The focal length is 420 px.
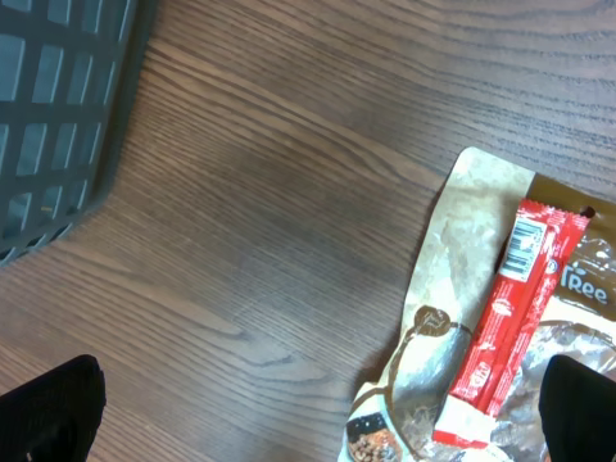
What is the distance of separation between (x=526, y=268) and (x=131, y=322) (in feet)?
0.93

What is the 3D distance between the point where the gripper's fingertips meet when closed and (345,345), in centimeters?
20.6

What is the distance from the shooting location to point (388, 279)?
27.7 centimetres

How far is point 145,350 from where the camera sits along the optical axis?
333mm

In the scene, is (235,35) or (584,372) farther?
(235,35)

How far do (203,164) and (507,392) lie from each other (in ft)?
0.78

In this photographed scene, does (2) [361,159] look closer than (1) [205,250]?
Yes

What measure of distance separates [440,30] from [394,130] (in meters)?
0.06

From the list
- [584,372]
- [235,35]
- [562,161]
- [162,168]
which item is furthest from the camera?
[162,168]

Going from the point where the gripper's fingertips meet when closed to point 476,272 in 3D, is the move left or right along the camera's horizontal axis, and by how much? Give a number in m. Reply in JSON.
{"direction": "right", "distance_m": 0.099}

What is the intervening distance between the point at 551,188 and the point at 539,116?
0.138 feet

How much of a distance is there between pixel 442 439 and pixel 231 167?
22.1cm

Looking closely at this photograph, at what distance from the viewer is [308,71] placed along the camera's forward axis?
0.848ft

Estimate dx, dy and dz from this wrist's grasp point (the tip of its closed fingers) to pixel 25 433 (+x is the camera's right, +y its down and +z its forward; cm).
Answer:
(-5.0, 0.1, -2.2)

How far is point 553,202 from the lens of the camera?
237 millimetres

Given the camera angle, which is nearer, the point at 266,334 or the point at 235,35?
the point at 235,35

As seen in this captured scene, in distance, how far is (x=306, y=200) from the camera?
0.909 ft

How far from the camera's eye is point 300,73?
0.26 metres

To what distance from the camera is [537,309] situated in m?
0.22

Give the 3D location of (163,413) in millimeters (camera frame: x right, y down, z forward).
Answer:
(-119, 151, 344)

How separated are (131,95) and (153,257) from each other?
0.377ft

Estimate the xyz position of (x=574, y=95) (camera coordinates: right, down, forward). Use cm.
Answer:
(15.0, -7.6, 23.1)

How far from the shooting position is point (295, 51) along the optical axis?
0.26 meters

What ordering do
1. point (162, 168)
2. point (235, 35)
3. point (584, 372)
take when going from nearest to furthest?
point (584, 372)
point (235, 35)
point (162, 168)

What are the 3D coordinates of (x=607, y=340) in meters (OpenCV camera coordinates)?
(0.165, 0.060, 0.224)

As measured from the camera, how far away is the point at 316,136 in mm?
266

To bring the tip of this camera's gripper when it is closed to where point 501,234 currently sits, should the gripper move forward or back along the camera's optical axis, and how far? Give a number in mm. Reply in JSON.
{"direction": "forward", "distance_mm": 141}
